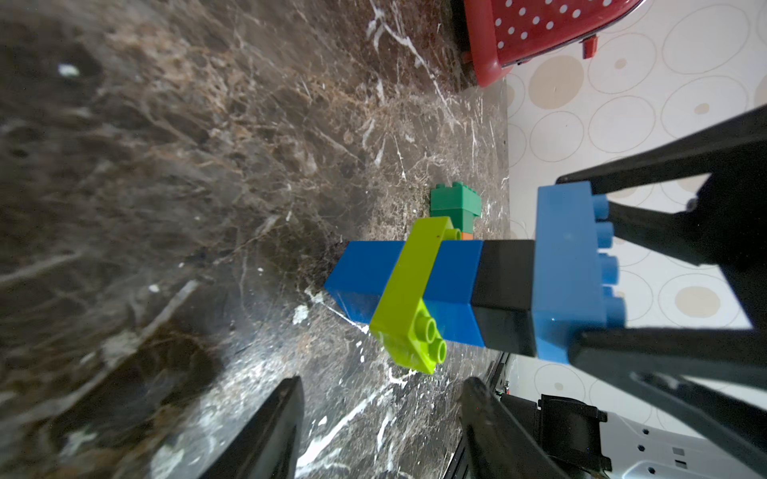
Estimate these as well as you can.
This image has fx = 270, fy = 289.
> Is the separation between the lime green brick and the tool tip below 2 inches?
Yes.
